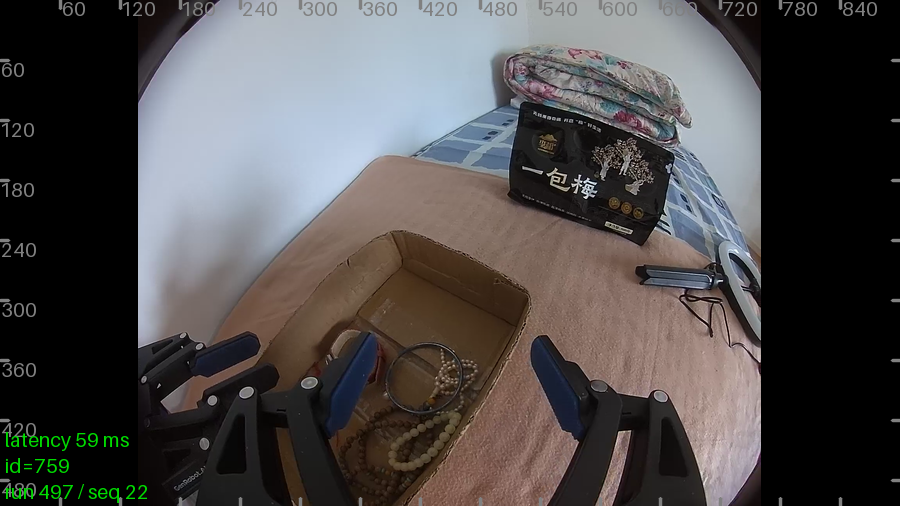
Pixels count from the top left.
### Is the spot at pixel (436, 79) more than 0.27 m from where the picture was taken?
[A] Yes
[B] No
[A]

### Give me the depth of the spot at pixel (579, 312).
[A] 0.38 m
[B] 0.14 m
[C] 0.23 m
[C]

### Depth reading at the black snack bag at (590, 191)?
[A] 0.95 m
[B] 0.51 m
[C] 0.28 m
[C]

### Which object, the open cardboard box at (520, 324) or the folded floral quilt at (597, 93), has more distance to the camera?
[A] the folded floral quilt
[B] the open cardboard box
[A]

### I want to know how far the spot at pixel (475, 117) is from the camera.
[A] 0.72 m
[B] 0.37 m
[A]

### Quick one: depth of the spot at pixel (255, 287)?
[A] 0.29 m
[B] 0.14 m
[A]

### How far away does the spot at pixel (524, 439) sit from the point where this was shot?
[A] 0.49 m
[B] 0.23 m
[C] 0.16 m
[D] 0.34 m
[C]

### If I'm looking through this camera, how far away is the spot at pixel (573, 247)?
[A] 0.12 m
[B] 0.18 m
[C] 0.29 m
[C]

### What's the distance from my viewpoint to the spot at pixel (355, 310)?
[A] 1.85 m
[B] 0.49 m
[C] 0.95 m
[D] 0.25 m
[D]

